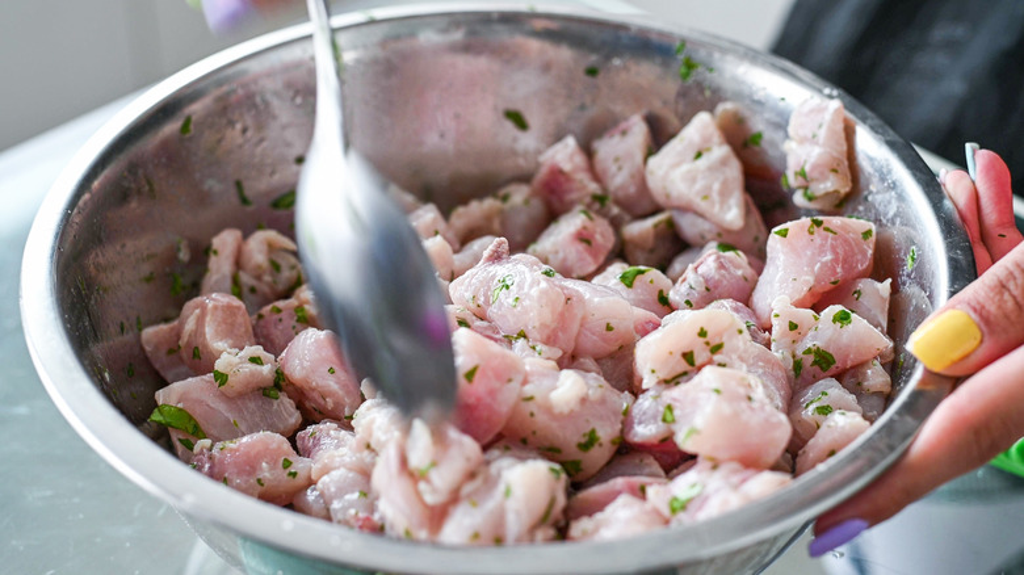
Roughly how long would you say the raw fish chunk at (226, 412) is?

0.038 m.

